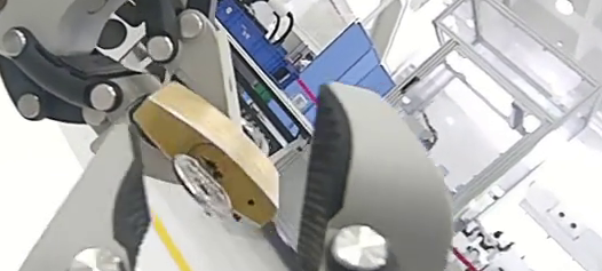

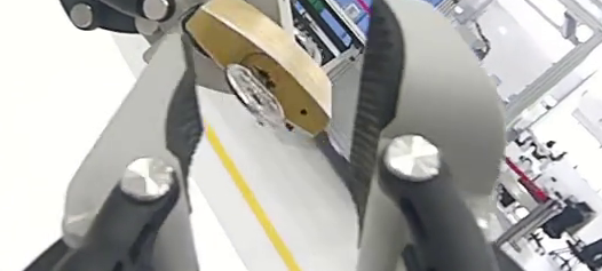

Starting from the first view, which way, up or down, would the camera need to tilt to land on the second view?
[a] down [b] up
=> [a]
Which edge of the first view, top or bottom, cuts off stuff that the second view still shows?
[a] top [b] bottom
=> [b]
